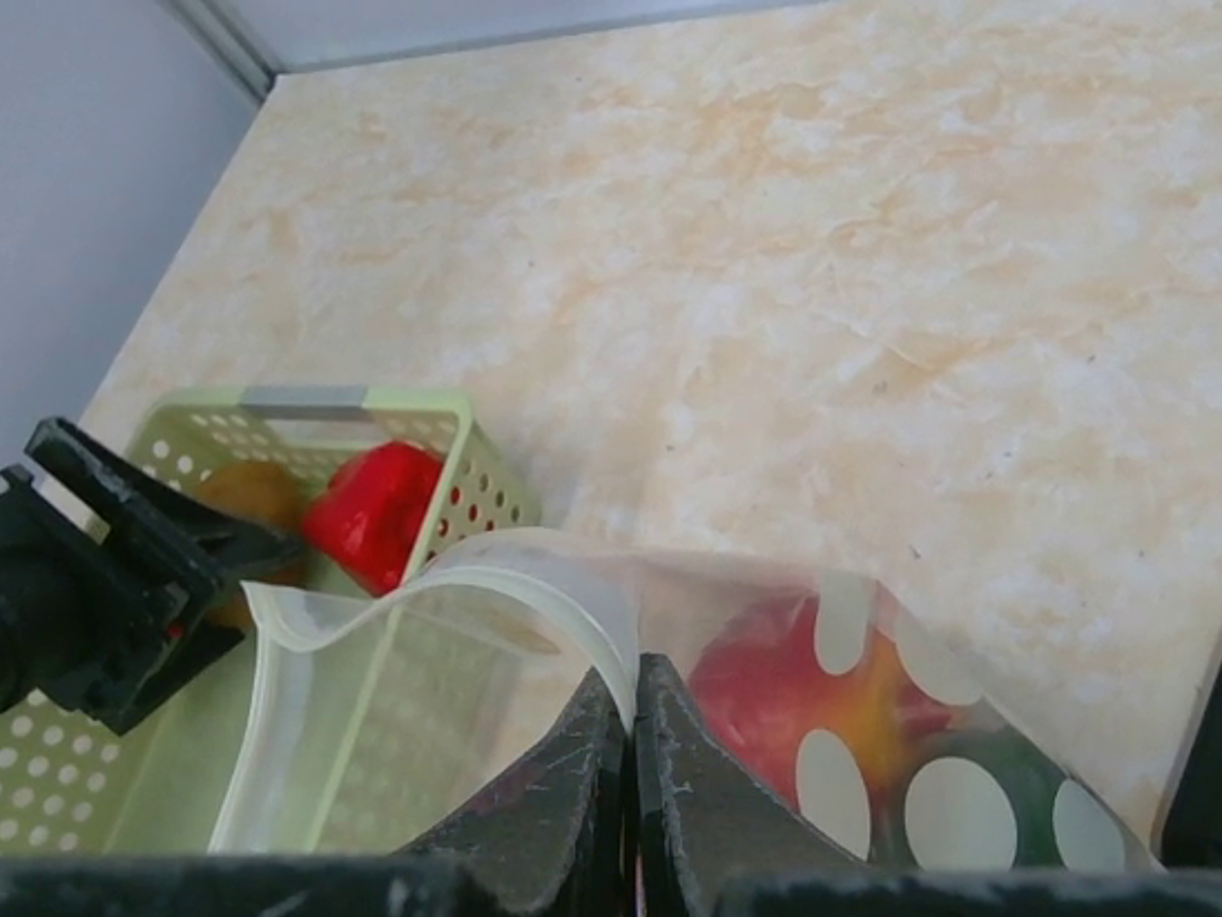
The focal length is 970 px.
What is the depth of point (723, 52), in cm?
57.4
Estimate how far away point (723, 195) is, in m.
0.522
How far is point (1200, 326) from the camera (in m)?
0.388
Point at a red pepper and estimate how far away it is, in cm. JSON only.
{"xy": [366, 514], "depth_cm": 41.6}
